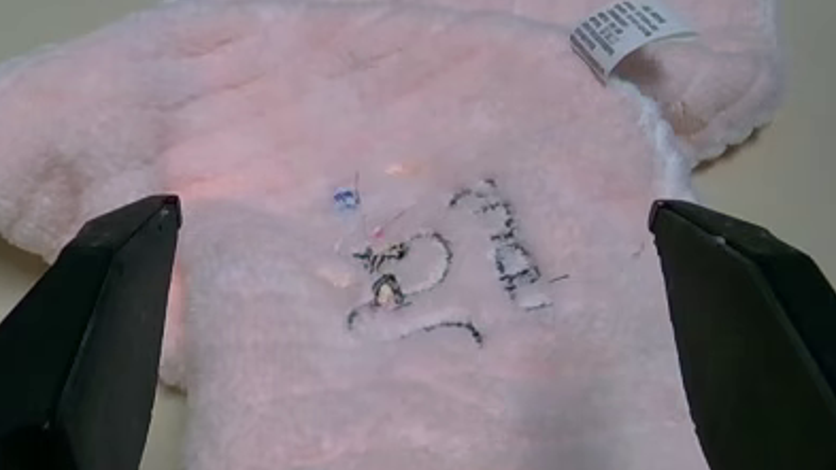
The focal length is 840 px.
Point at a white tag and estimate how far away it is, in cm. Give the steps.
Location: (626, 30)
Endpoints: (582, 54), (670, 11)
Apparent size = sqrt((670 - 582)^2 + (54 - 11)^2) = 98 px
Actual size: about 2.5 cm
Distance from the camera = focal length * actual size / apparent size = 840 * 2.5 / 98 = 21.4 cm
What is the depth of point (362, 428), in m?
0.152
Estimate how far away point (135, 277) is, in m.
0.100
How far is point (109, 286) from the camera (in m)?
0.093
